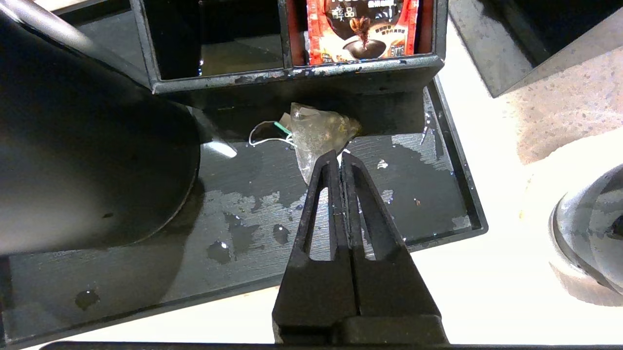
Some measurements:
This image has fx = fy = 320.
1. Measure how far the point at (53, 78) and the wet tray at pixel (438, 214) are from each other.
Around 8.6 inches, point to point.
2. What's the front-to-back distance from the kettle at pixel (87, 161) to the wet tray at pixel (438, 214), relative to the camera?
2.6 inches, approximately.
3. hey which is further back, the point at (600, 70) or the point at (363, 38)
Probably the point at (600, 70).
4. How far away does the tea bag at pixel (319, 134) sit from the point where this was shot?
It's about 8.0 inches away.
5. Depth reading at the point at (53, 78)?
I'd estimate 4.9 inches.
6. Is the point at (312, 62) out past 20 inches from the camera? Write 1 for yes and 0 for no.
0
